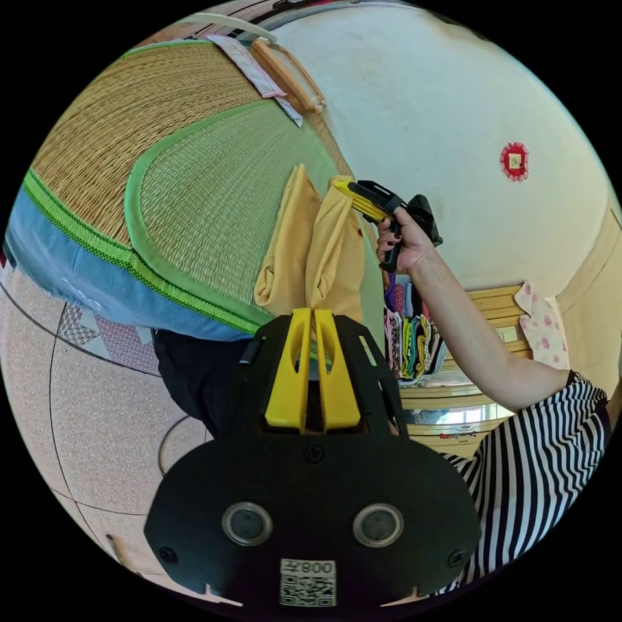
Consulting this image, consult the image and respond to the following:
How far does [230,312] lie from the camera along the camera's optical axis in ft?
0.780

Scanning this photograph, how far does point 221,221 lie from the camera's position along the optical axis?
23.0 centimetres

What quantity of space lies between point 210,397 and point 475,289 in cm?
333.4

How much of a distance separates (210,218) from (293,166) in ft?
1.319

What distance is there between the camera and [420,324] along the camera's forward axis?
55.82 inches

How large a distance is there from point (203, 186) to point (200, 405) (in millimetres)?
365

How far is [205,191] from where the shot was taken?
20.2 centimetres

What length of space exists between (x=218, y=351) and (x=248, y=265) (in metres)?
0.171

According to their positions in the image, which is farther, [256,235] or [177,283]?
[256,235]

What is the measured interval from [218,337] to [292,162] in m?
0.547

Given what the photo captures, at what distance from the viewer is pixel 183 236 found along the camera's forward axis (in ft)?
0.581

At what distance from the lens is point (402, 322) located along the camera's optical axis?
1488 millimetres

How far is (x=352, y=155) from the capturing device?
1024 millimetres

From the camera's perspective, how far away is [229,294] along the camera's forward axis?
0.236 m

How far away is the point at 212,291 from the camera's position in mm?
214

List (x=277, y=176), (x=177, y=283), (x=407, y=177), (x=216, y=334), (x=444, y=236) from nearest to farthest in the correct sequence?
(x=177, y=283) < (x=216, y=334) < (x=277, y=176) < (x=407, y=177) < (x=444, y=236)

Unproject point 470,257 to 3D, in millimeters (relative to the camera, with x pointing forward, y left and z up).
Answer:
(1638, -1918, 722)

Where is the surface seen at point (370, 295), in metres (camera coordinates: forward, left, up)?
(1.122, -0.371, 0.141)

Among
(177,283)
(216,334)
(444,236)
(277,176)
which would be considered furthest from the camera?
(444,236)

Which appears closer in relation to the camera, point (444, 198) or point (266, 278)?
point (266, 278)

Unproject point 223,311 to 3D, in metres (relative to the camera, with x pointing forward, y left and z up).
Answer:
(0.229, 0.120, 0.007)

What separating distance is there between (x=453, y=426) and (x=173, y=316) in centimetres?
318.5
